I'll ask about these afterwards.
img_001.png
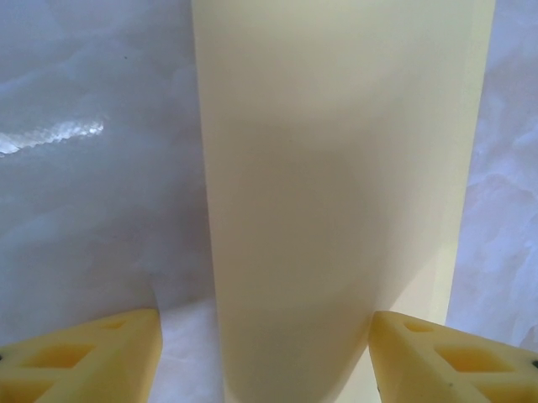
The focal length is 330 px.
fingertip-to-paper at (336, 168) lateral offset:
Right: 0.019 meters
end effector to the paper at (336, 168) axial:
0.017 meters
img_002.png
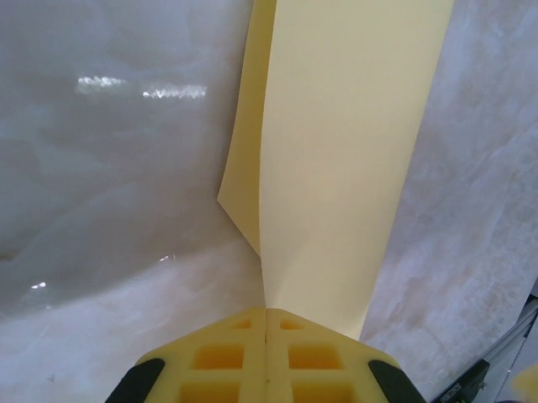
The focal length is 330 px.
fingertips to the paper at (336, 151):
0.068 meters
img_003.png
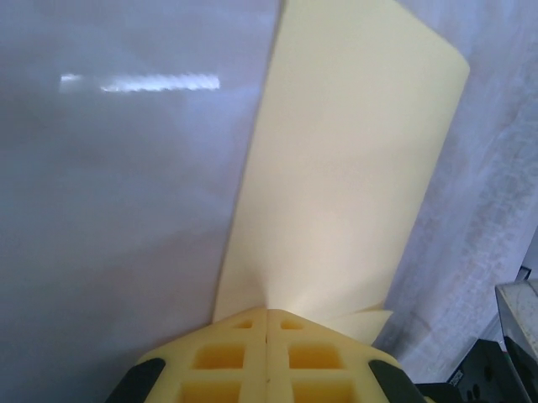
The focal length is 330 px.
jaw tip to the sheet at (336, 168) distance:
0.049 meters
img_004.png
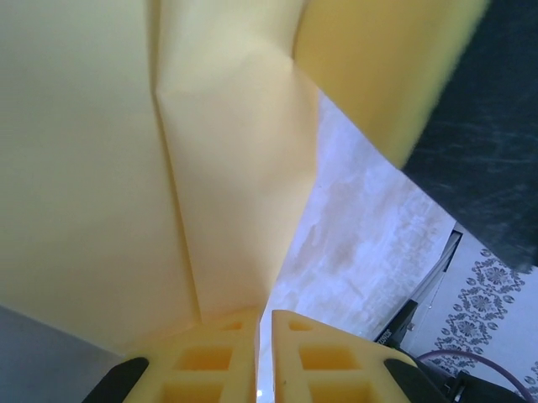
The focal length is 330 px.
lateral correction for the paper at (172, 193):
Left
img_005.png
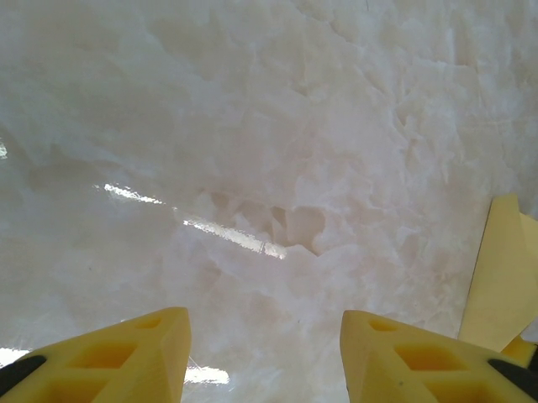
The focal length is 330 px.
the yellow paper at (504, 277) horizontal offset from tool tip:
Right: 0.206 meters
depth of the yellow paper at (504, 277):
0.282 meters
